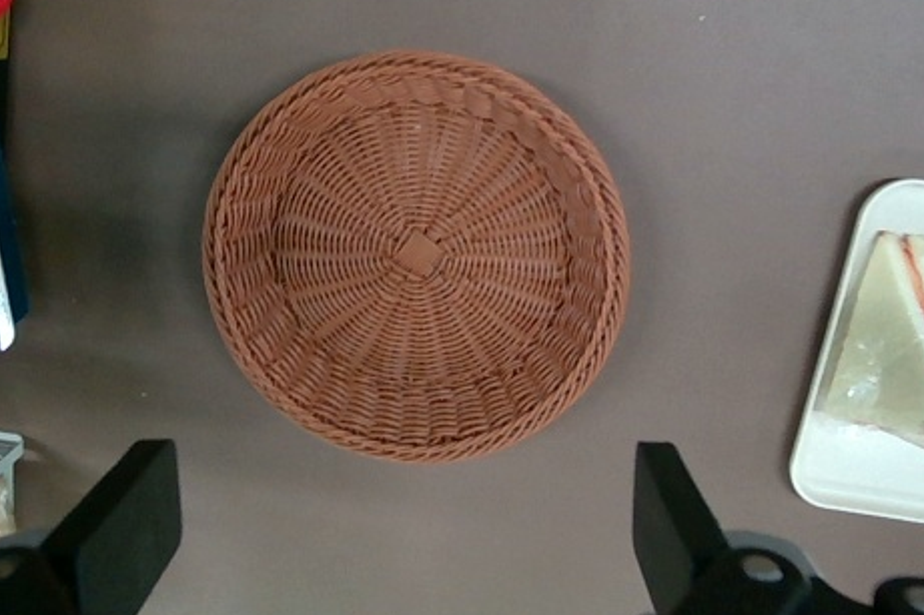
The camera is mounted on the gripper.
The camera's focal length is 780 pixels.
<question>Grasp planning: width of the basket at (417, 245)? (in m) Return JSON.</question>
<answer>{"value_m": 0.293}</answer>
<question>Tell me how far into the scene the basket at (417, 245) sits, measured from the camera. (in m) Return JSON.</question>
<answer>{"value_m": 0.574}</answer>
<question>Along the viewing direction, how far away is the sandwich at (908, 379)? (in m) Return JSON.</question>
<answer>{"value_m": 0.583}</answer>
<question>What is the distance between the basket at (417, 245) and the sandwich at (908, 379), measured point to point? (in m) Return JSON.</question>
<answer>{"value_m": 0.383}</answer>
